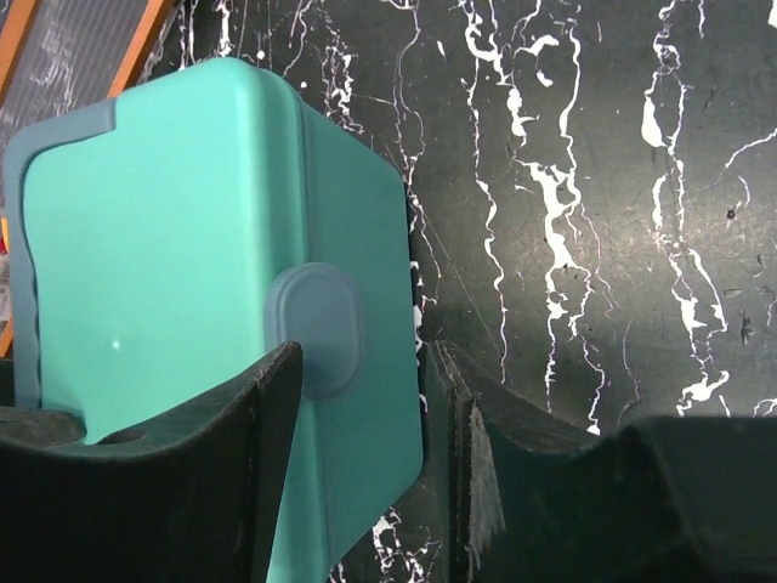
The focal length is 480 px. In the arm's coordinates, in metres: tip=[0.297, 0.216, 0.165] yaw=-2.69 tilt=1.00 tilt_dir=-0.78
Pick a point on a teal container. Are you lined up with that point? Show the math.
Teal container: at (200, 224)
Going straight down, the gripper lands at: (484, 332)
Gap right in the image ≈ -0.064 m
Gap up in the image ≈ 0.044 m
Image right, in the arm's axes = (cos(yaw), sin(yaw)) = (cos(-2.69), sin(-2.69)) = (-0.900, -0.436)
Image up, in the arm's axes = (-sin(yaw), cos(yaw)) = (0.436, -0.900)
Move = gap right × image right + gap up × image up = -0.064 × (-0.900, -0.436) + 0.044 × (0.436, -0.900) = (0.077, -0.012) m
Target = tip + move = (0.297, 0.216) + (0.077, -0.012) = (0.374, 0.204) m
Length of the move = √(0.077² + (-0.012)²) = 0.078 m
Lined up (within 0.02 m)? 0.078 ≥ 0.02, so no
